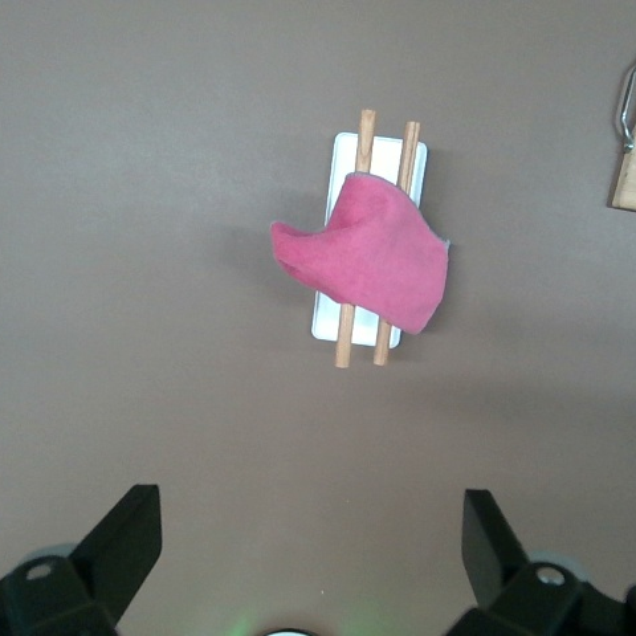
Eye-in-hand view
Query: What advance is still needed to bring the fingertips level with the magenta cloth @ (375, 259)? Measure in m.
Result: It's 0.322 meters.
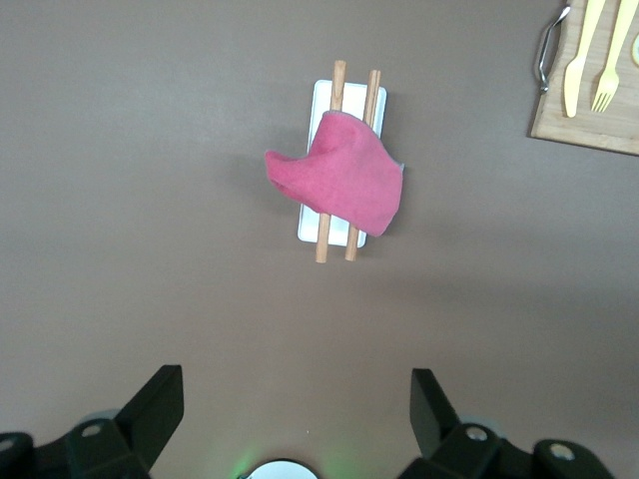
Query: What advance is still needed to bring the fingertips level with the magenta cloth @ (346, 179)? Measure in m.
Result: It's 0.308 meters.
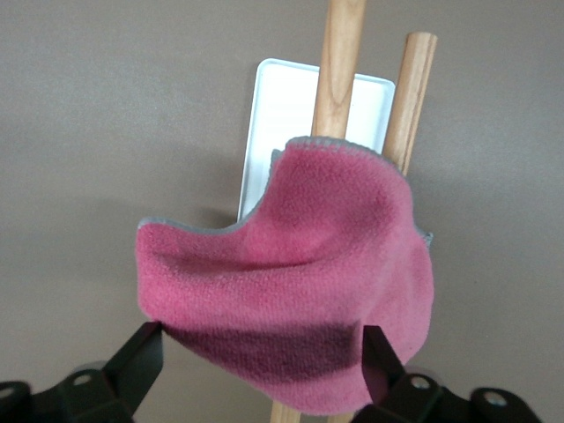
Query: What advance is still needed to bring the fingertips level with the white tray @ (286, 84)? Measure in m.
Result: It's 0.107 meters.
